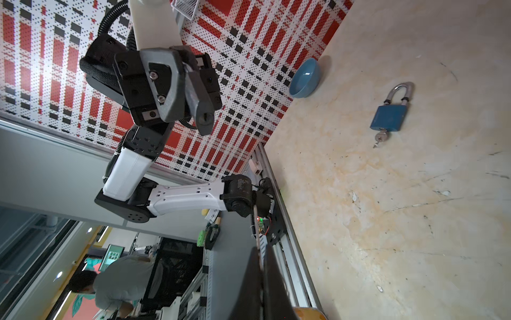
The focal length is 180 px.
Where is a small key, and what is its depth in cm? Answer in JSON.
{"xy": [382, 136], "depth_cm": 30.3}
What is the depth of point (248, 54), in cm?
60.6
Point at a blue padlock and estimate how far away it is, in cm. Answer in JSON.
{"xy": [389, 117], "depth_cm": 29.6}
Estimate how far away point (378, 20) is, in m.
0.415
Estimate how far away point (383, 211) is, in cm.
27.1
